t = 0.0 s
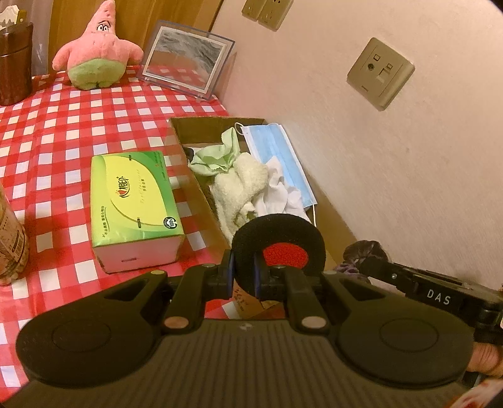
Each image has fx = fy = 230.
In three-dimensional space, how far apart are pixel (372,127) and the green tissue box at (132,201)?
33.2cm
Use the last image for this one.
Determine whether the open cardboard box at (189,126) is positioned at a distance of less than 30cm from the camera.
no
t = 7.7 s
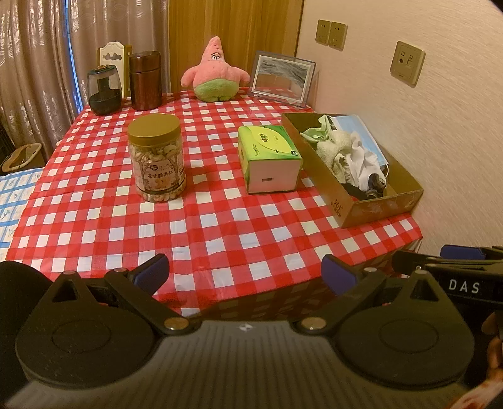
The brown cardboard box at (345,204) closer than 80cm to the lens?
yes
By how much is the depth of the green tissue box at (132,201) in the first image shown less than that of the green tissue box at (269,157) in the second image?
15.9cm
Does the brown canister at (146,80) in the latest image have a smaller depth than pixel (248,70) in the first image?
no
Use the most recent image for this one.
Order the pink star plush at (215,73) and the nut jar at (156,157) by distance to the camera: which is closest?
the nut jar
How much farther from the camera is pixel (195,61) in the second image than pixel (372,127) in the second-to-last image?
45.4cm
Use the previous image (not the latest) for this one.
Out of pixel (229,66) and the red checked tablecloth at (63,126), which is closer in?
the red checked tablecloth at (63,126)
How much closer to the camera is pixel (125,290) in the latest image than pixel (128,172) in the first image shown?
17.2cm
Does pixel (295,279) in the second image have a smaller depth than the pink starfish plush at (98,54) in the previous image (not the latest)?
yes
